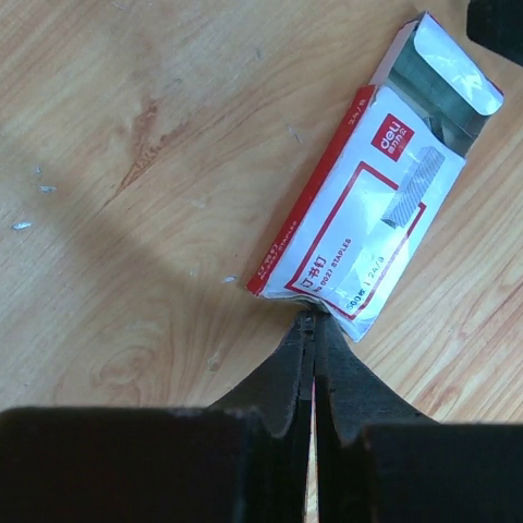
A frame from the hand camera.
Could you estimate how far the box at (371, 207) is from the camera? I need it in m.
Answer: 0.136 meters from the camera.
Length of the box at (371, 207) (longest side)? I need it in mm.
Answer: Probably 84 millimeters.
